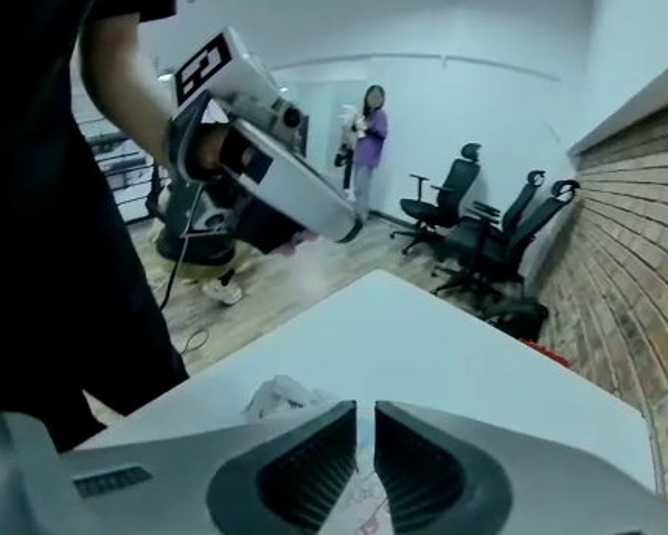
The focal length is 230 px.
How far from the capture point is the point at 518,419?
199 mm

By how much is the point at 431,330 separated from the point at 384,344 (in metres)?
0.083

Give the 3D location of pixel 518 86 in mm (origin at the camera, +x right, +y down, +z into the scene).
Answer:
(1651, -1750, 1495)

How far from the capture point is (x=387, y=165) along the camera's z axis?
270.9 centimetres

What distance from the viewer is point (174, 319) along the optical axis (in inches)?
53.68

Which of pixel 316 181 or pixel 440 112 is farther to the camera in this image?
pixel 440 112

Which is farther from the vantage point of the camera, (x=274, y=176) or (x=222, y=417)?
(x=222, y=417)

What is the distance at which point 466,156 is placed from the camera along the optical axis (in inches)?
77.80

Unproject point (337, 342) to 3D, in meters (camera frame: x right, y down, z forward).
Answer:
(0.004, 0.099, 0.299)

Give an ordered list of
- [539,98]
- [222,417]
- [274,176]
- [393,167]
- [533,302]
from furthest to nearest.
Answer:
[393,167]
[539,98]
[533,302]
[222,417]
[274,176]

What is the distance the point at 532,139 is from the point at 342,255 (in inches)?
83.68

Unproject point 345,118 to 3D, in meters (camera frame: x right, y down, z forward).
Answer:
(0.113, -1.979, 2.857)

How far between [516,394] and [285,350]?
311 millimetres

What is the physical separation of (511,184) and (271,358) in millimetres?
2590

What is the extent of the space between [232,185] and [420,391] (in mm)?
288

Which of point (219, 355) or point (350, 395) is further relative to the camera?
point (219, 355)

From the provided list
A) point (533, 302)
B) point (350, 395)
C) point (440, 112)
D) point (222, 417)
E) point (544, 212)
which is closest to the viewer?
point (222, 417)

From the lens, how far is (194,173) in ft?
0.499

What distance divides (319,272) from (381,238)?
0.904 metres

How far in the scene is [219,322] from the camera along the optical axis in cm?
138.0

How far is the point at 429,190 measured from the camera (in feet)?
7.854

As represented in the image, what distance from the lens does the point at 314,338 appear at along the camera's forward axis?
30.2cm

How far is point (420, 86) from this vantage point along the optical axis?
2.117 meters
